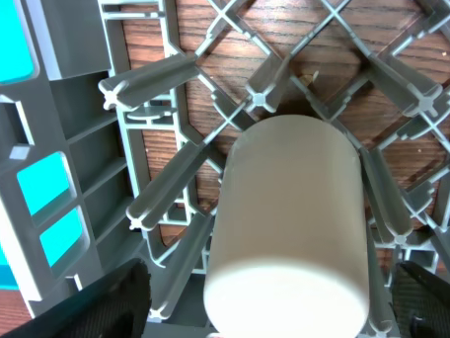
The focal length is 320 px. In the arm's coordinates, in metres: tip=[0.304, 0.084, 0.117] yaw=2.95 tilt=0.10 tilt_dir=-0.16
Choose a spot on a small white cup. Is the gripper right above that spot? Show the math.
Small white cup: pixel (288, 229)
Where the gripper would land: (272, 262)
Error right in the image ≈ 0.005 m
Error up in the image ≈ 0.005 m
Image right, in the arm's axes = (cos(yaw), sin(yaw)) = (cos(2.95), sin(2.95)) = (-0.982, 0.190)
Image up, in the arm's axes = (-sin(yaw), cos(yaw)) = (-0.190, -0.982)
Move = error right · image right + error up · image up = 0.005 · (-0.982, 0.190) + 0.005 · (-0.190, -0.982) = (-0.006, -0.004) m
Goal = tip + move = (0.304, 0.084) + (-0.006, -0.004) = (0.298, 0.080) m
Length of the move = √((-0.006)² + (-0.004)²) = 0.007 m
Lined up (within 0.02 m)? 0.007 < 0.02, so yes
